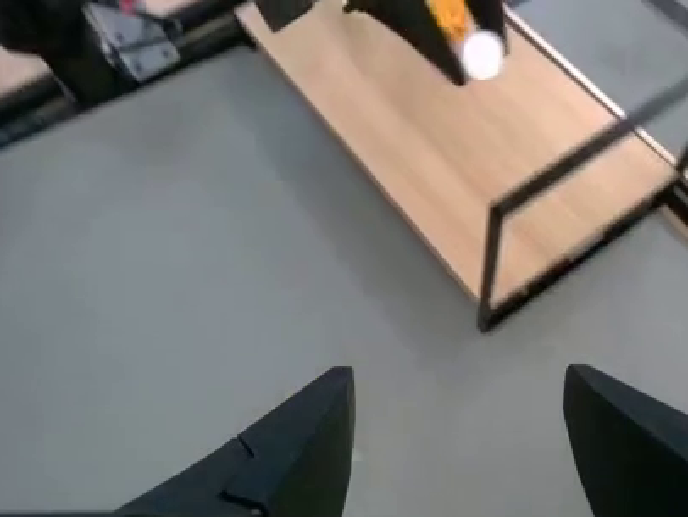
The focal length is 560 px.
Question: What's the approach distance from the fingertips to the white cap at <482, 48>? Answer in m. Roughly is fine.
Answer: About 0.24 meters

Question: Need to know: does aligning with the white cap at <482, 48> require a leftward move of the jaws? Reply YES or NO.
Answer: NO

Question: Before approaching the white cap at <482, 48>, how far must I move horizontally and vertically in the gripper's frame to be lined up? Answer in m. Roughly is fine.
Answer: Right by 0.02 meters / up by 0.08 meters

